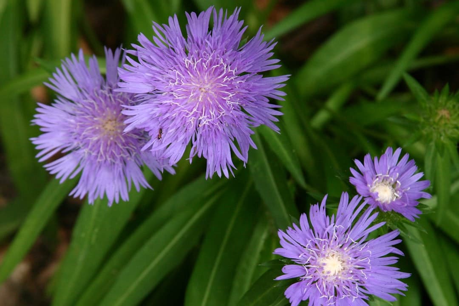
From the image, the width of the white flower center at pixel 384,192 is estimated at 0.5 in.
